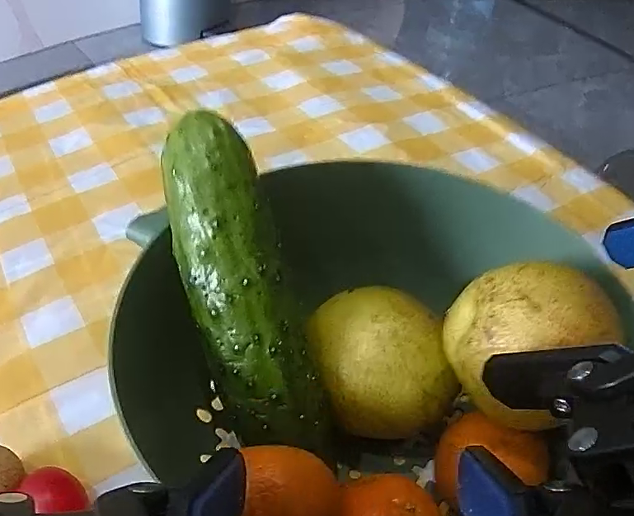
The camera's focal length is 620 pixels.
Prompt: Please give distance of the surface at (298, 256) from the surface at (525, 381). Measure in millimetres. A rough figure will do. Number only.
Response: 134

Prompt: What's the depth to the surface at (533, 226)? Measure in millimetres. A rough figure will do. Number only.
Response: 262

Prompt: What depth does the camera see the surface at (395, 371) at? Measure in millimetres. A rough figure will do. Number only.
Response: 226

